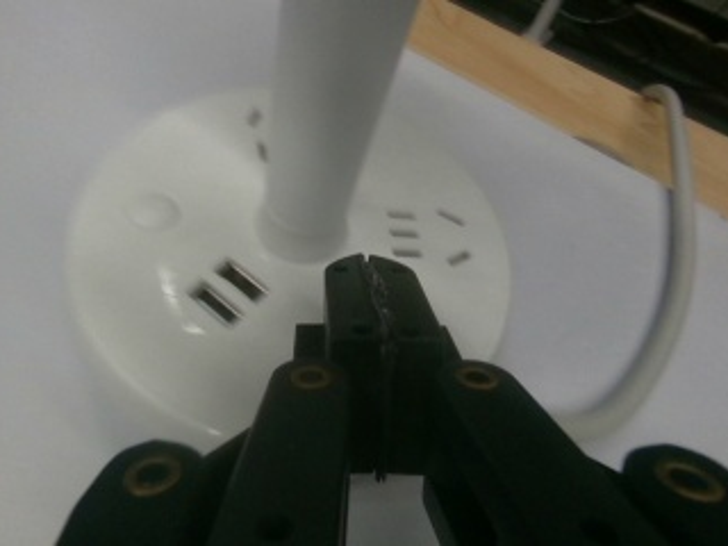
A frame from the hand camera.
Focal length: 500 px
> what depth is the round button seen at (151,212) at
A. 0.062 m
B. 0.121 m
B.
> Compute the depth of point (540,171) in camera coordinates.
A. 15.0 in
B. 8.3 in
B.
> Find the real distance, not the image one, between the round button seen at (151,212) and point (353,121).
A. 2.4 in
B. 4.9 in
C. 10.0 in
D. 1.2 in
A.
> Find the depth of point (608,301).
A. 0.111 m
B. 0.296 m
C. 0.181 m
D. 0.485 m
C.
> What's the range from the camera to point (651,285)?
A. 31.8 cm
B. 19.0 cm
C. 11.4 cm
B.
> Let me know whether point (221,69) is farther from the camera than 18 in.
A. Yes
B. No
B.
